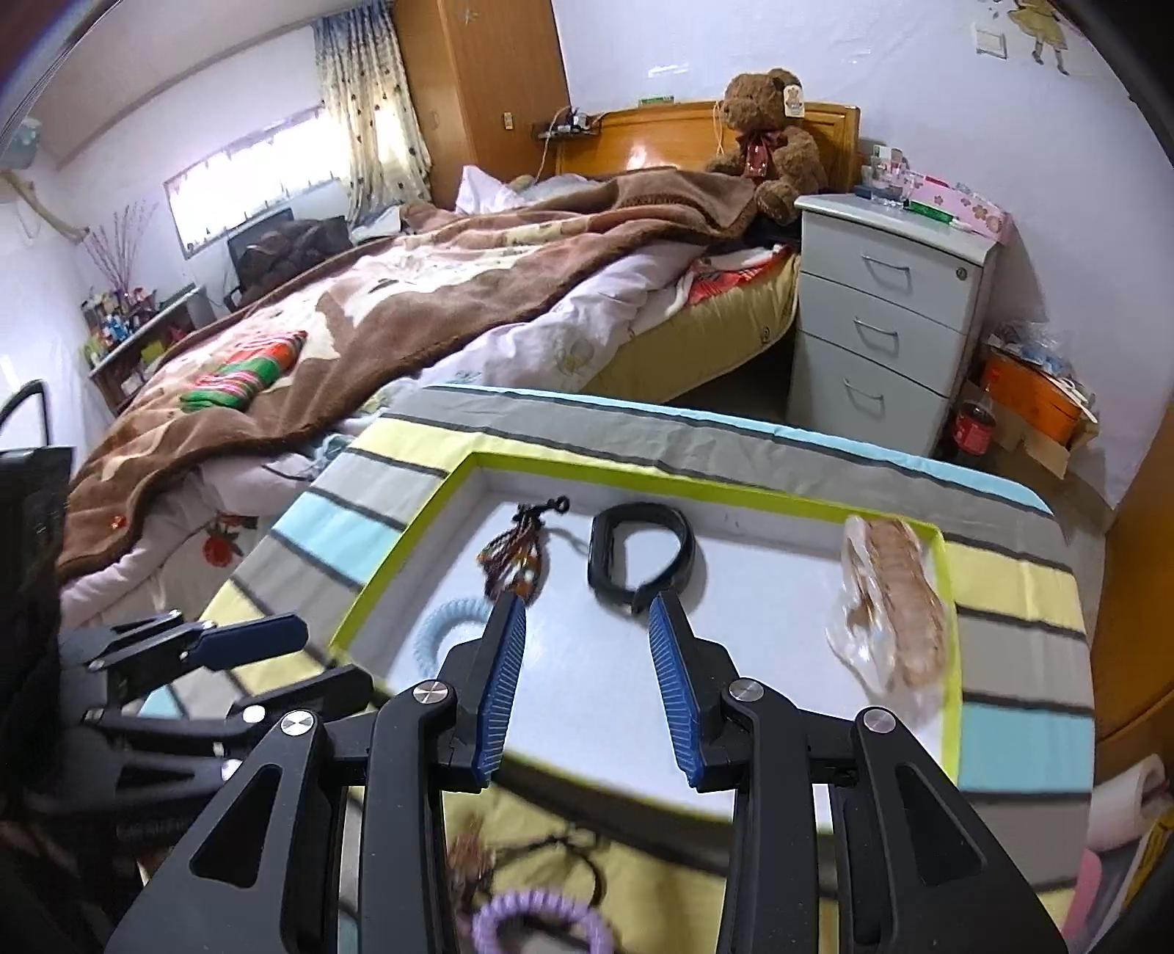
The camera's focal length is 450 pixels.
Prompt: I need to know which of the tray and the brown blanket at (381,312) is farther from the camera.
1. the tray
2. the brown blanket
Response: 2

Prompt: How far should the jaws open to grab the black wristband?
1. 23 mm
2. 11 mm
3. 50 mm
Response: 3

Prompt: Please determine how far apart the black wristband at (674,577) and the nightstand at (894,289) are.
1. 801 mm
2. 249 mm
3. 447 mm
Response: 1

